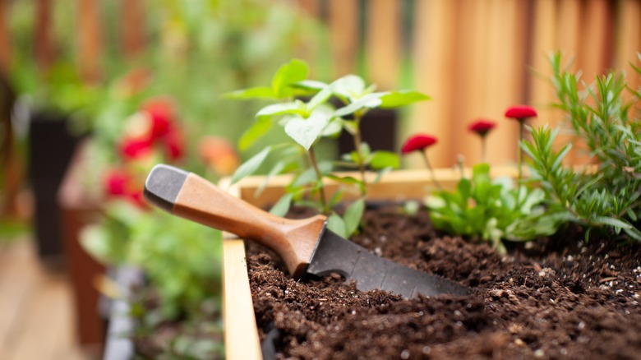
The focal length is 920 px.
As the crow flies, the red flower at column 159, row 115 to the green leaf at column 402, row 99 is sixty-four centimetres.
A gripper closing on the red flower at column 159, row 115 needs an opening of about six centimetres.
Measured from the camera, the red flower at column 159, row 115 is one hundred forty centimetres away.
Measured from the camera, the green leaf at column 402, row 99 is eighty-five centimetres away.
